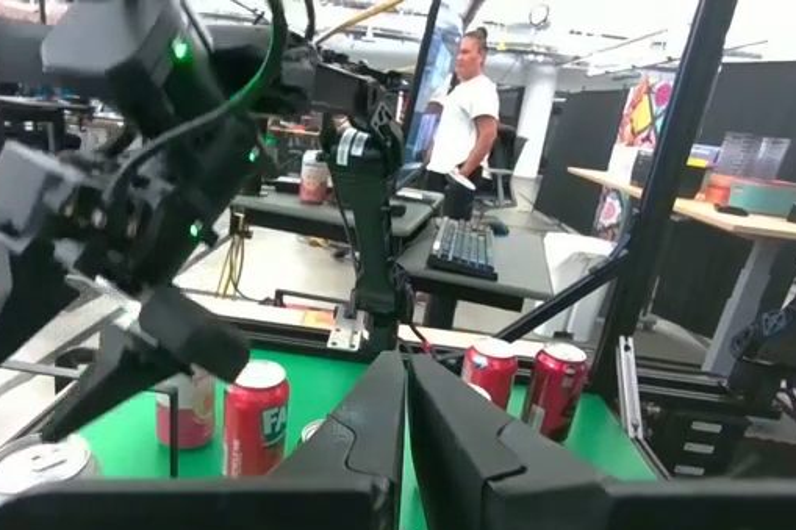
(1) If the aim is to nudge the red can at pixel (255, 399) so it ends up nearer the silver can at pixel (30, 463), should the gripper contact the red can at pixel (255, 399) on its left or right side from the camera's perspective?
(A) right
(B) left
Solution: A
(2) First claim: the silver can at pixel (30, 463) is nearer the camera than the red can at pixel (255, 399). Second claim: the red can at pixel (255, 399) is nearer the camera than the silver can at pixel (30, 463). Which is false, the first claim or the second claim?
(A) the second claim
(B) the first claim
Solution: A
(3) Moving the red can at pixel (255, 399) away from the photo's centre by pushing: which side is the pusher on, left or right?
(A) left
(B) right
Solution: B
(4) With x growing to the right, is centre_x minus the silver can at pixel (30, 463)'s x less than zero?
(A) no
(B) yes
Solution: A
